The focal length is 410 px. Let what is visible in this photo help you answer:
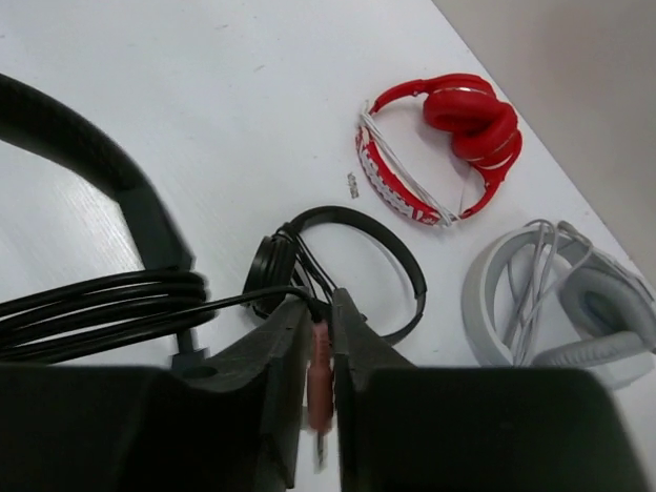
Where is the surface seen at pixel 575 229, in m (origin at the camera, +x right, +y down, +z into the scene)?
(0.320, -0.021, 0.522)

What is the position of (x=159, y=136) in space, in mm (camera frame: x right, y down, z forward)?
(-169, -110, 413)

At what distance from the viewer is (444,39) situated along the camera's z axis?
0.593m

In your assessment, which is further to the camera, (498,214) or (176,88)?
(498,214)

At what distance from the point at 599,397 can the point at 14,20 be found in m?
0.539

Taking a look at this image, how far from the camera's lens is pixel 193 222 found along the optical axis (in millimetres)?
401

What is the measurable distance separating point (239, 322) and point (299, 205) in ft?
0.448

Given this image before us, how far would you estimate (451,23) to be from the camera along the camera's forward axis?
0.605 m

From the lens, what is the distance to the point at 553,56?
52.3 cm

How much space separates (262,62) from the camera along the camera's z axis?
1.567ft

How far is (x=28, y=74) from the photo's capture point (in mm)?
390

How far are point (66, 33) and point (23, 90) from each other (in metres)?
0.392

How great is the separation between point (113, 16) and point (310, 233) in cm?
30.9

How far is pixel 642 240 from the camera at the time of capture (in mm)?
564

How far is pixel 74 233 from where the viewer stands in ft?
1.197

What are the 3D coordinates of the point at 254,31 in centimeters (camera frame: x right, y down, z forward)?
(-8.7, -25.5, 48.6)

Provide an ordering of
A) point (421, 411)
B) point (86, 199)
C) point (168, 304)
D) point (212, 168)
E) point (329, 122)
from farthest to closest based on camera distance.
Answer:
point (329, 122)
point (212, 168)
point (86, 199)
point (168, 304)
point (421, 411)

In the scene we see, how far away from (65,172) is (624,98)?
0.621 meters

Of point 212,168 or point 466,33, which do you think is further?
point 466,33

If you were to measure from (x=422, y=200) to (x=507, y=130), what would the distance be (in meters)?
0.127

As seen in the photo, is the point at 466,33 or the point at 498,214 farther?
the point at 466,33

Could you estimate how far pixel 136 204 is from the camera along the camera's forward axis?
0.113 metres

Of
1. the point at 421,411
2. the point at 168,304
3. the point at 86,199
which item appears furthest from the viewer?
the point at 86,199
